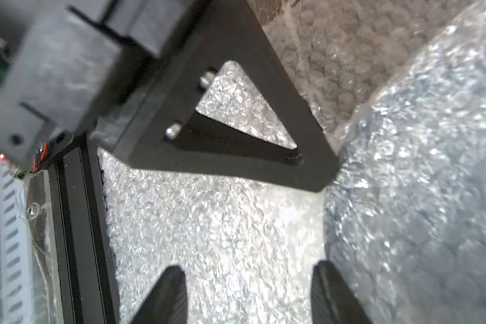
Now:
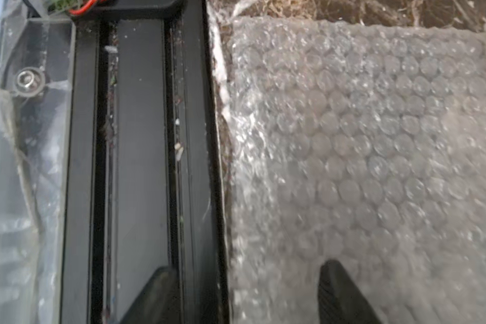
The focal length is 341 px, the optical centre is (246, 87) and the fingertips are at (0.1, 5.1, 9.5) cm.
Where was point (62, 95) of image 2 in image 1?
[47, 210]
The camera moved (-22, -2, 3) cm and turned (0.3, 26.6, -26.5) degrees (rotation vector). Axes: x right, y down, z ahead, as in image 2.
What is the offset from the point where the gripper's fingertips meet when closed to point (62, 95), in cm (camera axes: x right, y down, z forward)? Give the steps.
Match in image 1: (47, 210)
Lens distortion: small
With the camera's turn undone = (47, 210) rotated by (-0.3, -26.6, 26.5) degrees = (-345, 72)
Shift in x = -345 - 62 = -407 px
Pixels from centre = -345 - 246 = -591 px
Depth = (focal length * move right - pixels from centre * move ahead) / shift = (341 * (-22) - (-591) * 3) / (-407) = (-7502 - (-1773)) / (-407) = -5729 / (-407) = 14.1 cm
Right of the camera = (x - centre x) * depth / focal length = (62 - 246) * 14.1 / 341 = -7.6 cm
Down from the camera = (y - centre y) * depth / focal length = (95 - 87) * 14.1 / 341 = 0.3 cm
From the fingertips = (right, down, depth) - fingertips = (-7.6, 0.3, 14.1) - (0.1, 5.1, 9.5) = (-7.7, -4.8, 4.6) cm
Is that point where the fingertips would close? no
